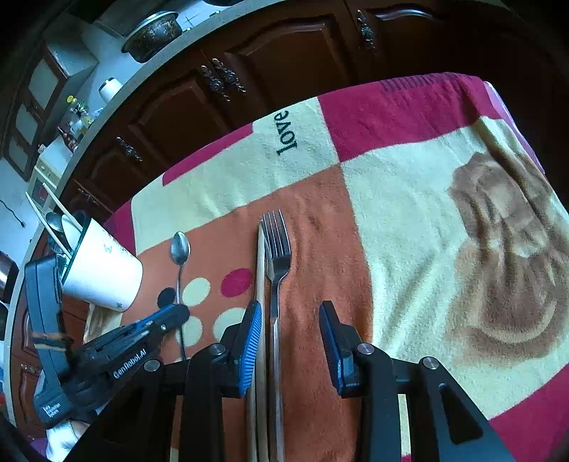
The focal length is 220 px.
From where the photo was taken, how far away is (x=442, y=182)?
0.509 ft

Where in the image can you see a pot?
(153, 32)

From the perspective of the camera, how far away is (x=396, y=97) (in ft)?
0.585

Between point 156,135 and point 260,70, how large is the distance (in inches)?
15.71

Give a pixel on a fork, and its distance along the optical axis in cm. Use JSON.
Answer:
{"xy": [276, 248], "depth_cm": 18.7}

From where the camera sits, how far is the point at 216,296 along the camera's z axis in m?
0.199

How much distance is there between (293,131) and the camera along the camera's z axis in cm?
21.9

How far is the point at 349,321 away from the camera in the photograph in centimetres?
13.9

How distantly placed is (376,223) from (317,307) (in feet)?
0.272

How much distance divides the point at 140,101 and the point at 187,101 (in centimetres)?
16.6

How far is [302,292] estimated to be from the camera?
0.545 feet

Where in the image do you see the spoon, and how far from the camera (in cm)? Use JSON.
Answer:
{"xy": [180, 248], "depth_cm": 24.6}

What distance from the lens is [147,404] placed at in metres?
0.046

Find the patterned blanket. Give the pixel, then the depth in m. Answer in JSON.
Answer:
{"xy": [408, 213], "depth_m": 0.159}

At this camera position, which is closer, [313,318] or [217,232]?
[313,318]

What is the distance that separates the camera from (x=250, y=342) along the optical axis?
0.291 ft

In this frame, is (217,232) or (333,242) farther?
(217,232)

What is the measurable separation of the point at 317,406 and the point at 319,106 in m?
0.283

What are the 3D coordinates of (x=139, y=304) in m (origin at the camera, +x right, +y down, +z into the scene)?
(-0.204, 0.072, 0.249)

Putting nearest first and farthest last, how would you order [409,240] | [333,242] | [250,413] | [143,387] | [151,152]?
1. [143,387]
2. [250,413]
3. [409,240]
4. [333,242]
5. [151,152]

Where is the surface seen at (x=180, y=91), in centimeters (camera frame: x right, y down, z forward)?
(-31.0, -47.1, 45.5)
